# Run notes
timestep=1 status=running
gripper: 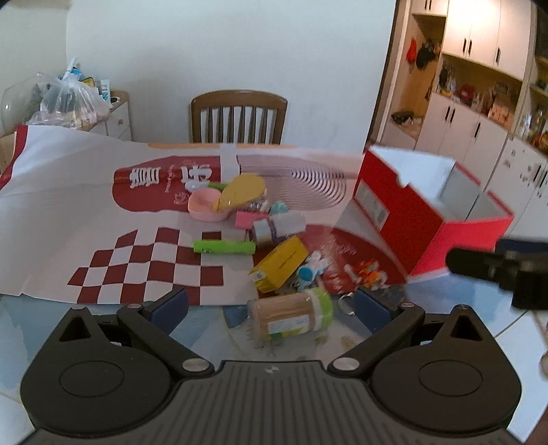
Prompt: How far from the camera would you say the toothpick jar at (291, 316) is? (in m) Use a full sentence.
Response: From the viewpoint of this photo, the toothpick jar at (291, 316) is 0.230 m away.

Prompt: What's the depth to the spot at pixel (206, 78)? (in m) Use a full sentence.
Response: The spot at pixel (206, 78) has a depth from the camera of 1.009 m.

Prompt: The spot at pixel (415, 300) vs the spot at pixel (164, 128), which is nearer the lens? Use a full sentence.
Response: Looking at the spot at pixel (415, 300) and the spot at pixel (164, 128), what sits nearer the lens is the spot at pixel (415, 300).

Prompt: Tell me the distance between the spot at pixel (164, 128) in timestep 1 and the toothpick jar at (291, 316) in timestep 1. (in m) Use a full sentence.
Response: The spot at pixel (164, 128) in timestep 1 and the toothpick jar at (291, 316) in timestep 1 are 1.189 m apart.

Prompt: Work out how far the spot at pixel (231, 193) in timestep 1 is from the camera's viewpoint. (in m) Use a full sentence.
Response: The spot at pixel (231, 193) in timestep 1 appears at a camera distance of 0.369 m.

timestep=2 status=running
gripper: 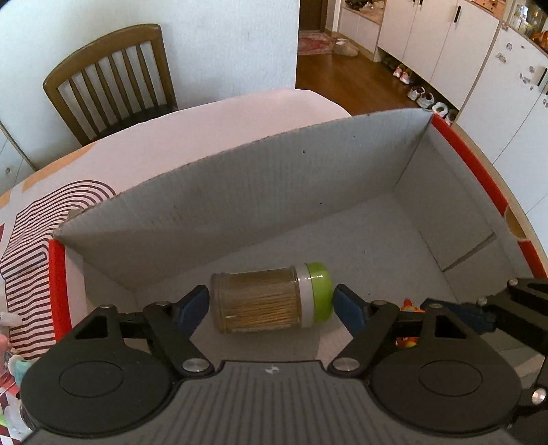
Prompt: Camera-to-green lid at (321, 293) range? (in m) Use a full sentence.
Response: The depth of the green lid at (321, 293) is 0.154 m.

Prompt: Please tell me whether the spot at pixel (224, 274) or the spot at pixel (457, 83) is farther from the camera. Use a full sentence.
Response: Measured from the camera, the farther of the spot at pixel (224, 274) and the spot at pixel (457, 83) is the spot at pixel (457, 83).

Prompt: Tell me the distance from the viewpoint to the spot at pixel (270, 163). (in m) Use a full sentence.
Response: The distance between the lens and the spot at pixel (270, 163) is 0.147 m.

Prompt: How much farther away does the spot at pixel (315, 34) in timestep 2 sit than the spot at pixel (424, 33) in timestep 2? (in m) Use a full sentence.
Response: Relative to the spot at pixel (424, 33) in timestep 2, the spot at pixel (315, 34) in timestep 2 is further back by 0.902 m.

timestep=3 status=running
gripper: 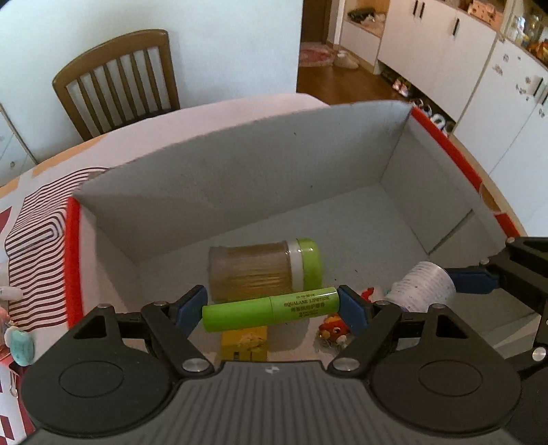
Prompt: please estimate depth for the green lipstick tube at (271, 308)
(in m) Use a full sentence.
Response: The range from the camera to the green lipstick tube at (271, 308) is 0.133 m.

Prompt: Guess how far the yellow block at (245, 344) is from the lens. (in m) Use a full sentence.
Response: From where the picture was taken, the yellow block at (245, 344) is about 0.158 m away.

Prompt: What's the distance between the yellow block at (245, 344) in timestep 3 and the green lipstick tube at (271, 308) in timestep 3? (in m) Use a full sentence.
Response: As the crow flies, the yellow block at (245, 344) in timestep 3 to the green lipstick tube at (271, 308) in timestep 3 is 0.045 m.

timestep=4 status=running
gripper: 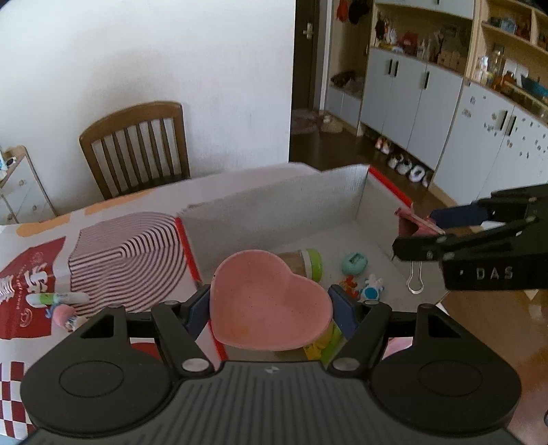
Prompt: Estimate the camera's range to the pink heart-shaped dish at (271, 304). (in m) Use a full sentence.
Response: In this image, the depth of the pink heart-shaped dish at (271, 304) is roughly 0.135 m.

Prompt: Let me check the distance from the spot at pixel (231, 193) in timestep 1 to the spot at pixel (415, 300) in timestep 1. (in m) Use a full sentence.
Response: distance from the spot at pixel (231, 193) in timestep 1 to the spot at pixel (415, 300) in timestep 1 is roughly 0.304 m

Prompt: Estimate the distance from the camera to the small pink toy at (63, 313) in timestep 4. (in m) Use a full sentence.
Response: The z-distance from the camera to the small pink toy at (63, 313) in timestep 4 is 0.249 m.

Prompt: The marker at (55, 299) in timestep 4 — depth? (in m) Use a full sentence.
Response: The marker at (55, 299) in timestep 4 lies at roughly 0.271 m from the camera.

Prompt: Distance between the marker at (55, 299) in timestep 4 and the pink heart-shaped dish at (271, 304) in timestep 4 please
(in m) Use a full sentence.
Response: The 3D distance between the marker at (55, 299) in timestep 4 and the pink heart-shaped dish at (271, 304) in timestep 4 comes to 0.355 m.

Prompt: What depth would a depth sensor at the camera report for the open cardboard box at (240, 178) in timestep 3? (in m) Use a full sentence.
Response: The depth of the open cardboard box at (240, 178) in timestep 3 is 0.187 m.

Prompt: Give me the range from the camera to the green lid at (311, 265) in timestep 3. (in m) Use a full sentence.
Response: The depth of the green lid at (311, 265) in timestep 3 is 0.175 m.

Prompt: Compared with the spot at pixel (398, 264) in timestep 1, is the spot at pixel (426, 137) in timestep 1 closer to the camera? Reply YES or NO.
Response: NO

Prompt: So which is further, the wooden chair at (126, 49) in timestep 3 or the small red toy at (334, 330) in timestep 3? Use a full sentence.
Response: Of the wooden chair at (126, 49) in timestep 3 and the small red toy at (334, 330) in timestep 3, the one sitting further away is the wooden chair.

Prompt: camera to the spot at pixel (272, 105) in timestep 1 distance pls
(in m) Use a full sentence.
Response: The spot at pixel (272, 105) in timestep 1 appears at a camera distance of 1.116 m.

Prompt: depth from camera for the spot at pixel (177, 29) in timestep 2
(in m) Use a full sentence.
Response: From the lens, the spot at pixel (177, 29) in timestep 2 is about 0.649 m away.

